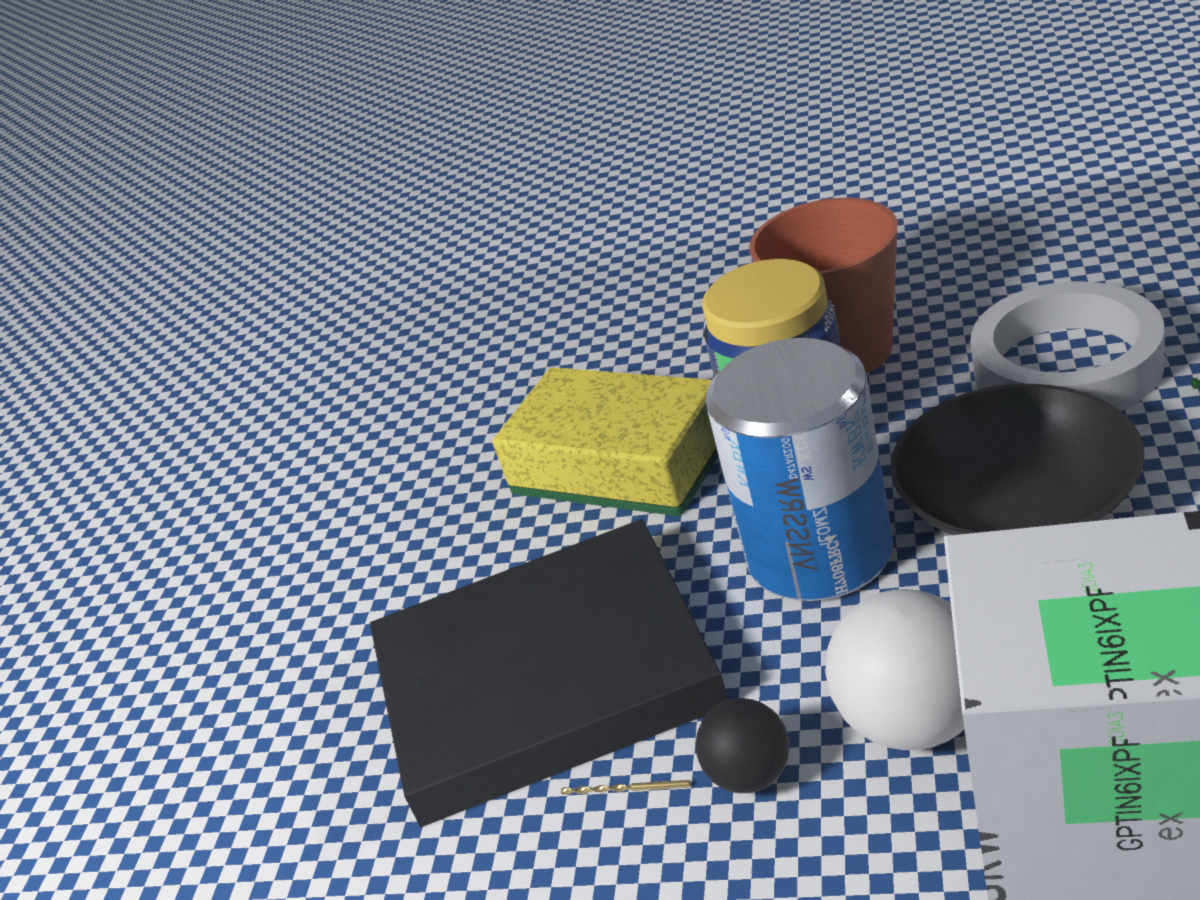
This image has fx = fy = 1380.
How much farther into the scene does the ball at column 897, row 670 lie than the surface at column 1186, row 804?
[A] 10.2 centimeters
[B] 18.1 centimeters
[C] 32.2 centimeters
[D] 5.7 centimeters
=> B
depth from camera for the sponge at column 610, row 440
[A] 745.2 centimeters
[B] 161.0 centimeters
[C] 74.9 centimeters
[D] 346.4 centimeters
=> C
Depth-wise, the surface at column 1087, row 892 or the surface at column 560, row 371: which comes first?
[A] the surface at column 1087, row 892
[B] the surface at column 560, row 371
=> A
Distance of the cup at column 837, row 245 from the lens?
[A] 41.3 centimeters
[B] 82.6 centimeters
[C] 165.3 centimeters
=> B
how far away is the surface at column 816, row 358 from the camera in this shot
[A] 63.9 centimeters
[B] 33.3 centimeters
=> A
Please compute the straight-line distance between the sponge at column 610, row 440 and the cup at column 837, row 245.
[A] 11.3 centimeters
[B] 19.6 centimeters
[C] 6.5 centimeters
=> B
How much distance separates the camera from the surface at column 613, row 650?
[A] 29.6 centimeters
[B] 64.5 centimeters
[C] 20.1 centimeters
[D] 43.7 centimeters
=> B
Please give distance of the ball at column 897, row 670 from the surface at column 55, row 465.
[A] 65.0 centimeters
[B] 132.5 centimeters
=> A
